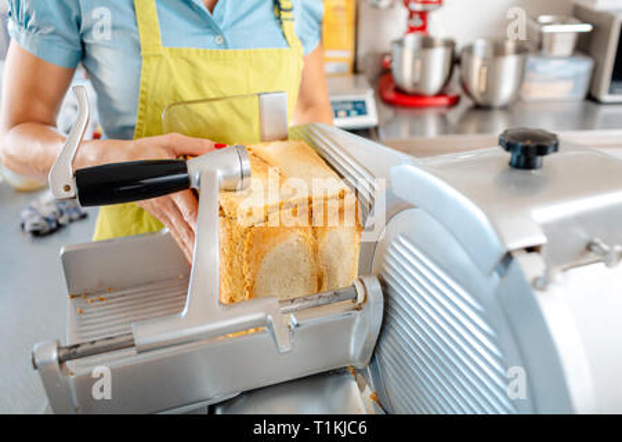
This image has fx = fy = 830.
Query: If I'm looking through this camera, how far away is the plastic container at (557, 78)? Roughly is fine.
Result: 269 cm.
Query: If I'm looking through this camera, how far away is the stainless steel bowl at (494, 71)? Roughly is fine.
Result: 253 cm.
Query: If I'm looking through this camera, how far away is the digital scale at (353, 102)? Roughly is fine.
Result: 256 cm.
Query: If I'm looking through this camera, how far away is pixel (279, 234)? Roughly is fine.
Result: 137 cm.
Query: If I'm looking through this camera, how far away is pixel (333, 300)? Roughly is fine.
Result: 124 cm.
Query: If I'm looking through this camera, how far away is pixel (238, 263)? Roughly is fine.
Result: 141 cm.
